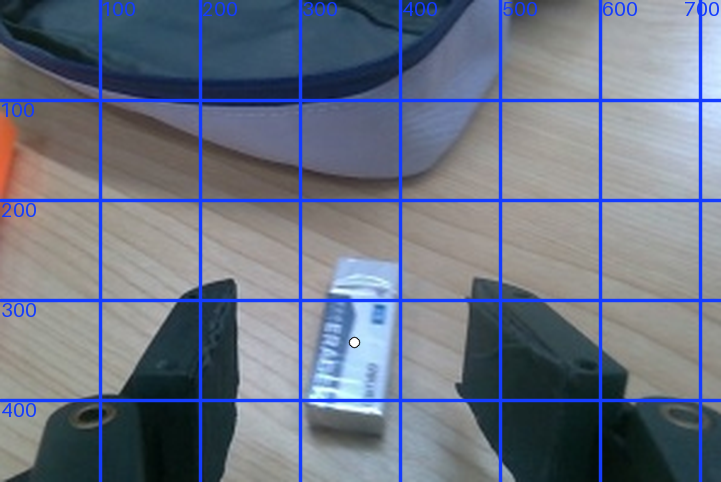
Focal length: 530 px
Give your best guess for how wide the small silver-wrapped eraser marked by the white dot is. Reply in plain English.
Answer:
Probably around 0.017 m.
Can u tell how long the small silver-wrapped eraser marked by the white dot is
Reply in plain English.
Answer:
It's about 0.043 m long.
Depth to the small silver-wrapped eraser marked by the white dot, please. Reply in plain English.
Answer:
Around 0.123 m.
